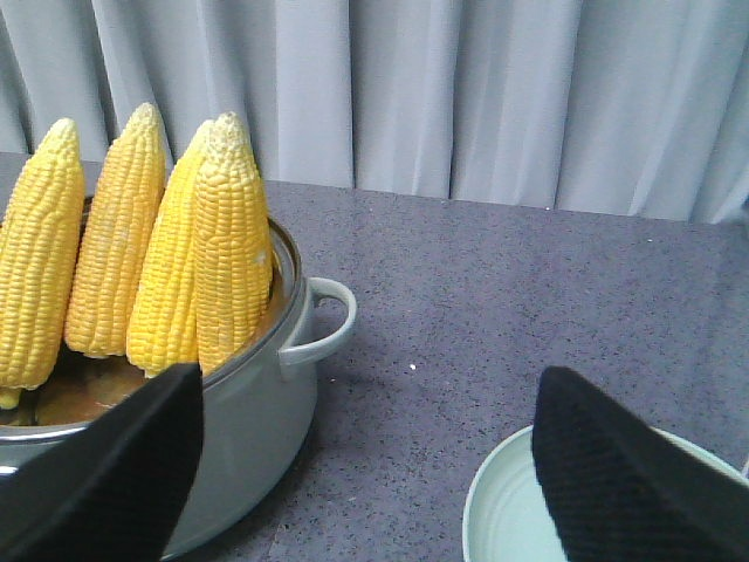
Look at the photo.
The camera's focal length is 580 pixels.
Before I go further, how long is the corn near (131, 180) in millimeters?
Approx. 179 mm
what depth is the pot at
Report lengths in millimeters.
Approx. 315 mm
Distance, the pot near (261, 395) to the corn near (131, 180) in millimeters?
Approx. 185 mm
